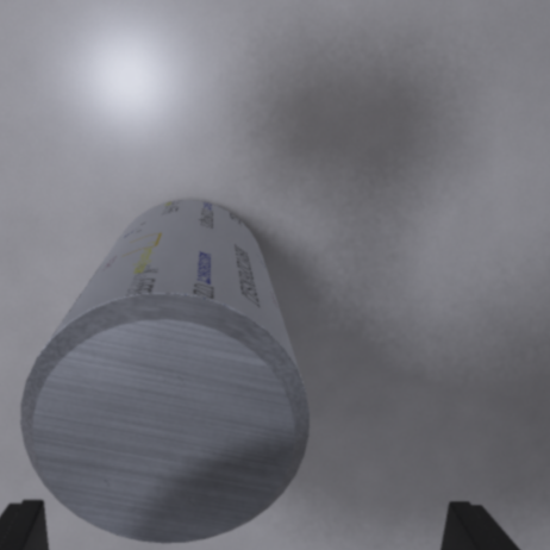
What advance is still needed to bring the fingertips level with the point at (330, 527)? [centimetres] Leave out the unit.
11.6
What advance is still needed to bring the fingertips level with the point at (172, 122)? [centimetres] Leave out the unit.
11.2
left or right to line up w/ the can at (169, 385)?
left
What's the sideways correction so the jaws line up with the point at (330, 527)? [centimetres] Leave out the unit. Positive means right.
5.2
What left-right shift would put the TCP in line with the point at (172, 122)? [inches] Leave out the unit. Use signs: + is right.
-1.0
